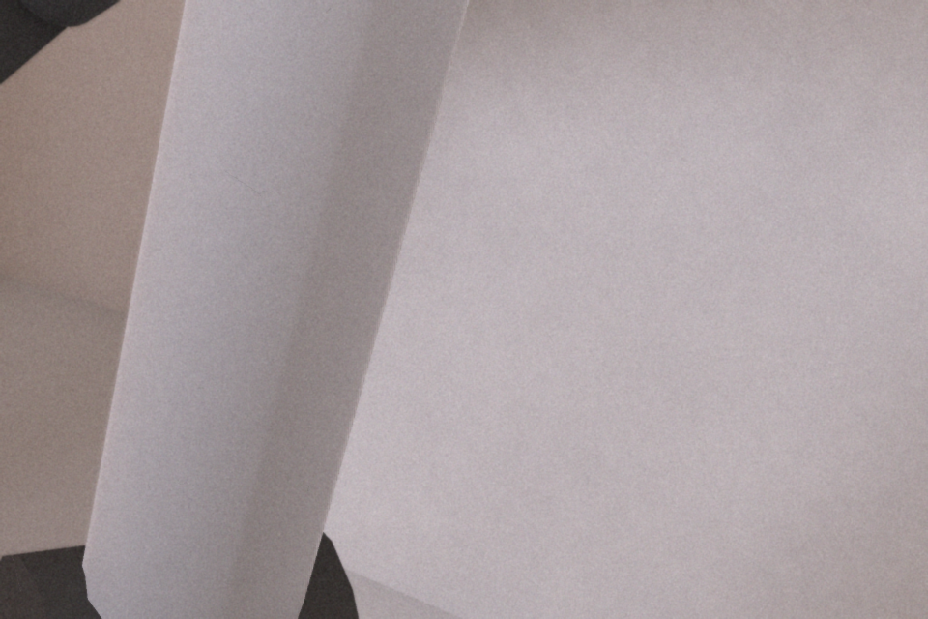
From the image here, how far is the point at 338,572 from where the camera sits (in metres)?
0.575

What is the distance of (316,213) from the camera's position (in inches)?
17.92

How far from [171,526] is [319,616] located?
0.218 feet

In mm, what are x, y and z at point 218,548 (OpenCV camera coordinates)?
(-56, 55, 516)

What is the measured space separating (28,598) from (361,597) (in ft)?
1.096

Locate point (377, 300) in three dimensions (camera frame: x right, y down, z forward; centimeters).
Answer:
(-1.9, -0.2, 48.7)

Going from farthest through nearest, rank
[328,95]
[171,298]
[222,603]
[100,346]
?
[100,346], [222,603], [171,298], [328,95]

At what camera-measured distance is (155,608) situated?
0.531m

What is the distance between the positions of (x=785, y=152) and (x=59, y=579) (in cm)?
29.7

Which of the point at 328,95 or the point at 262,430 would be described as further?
the point at 262,430

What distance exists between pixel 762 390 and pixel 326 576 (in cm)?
23.3

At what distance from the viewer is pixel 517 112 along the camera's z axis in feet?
2.623

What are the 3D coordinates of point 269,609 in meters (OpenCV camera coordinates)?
(-0.046, 0.072, 0.536)

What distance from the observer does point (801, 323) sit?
74.2 centimetres

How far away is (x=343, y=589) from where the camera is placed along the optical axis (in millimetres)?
571

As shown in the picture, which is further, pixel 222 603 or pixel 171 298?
pixel 222 603

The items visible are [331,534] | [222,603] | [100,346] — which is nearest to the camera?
[222,603]

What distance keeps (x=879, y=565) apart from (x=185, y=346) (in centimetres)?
33.5

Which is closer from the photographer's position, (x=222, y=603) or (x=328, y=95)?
(x=328, y=95)

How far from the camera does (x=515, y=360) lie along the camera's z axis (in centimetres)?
82.4

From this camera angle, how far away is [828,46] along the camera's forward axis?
71.4cm

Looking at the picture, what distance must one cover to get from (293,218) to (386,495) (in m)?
0.434

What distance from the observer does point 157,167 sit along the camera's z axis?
479mm
